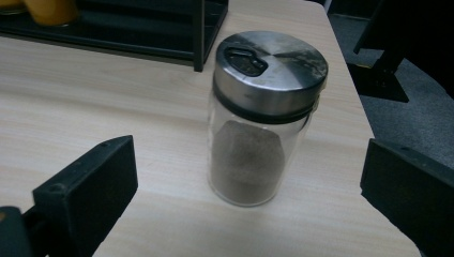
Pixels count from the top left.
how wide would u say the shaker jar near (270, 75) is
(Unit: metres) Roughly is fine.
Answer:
0.07 metres
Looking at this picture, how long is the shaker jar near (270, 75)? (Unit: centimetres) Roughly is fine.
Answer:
15 centimetres
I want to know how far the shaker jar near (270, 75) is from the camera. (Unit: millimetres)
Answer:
141 millimetres
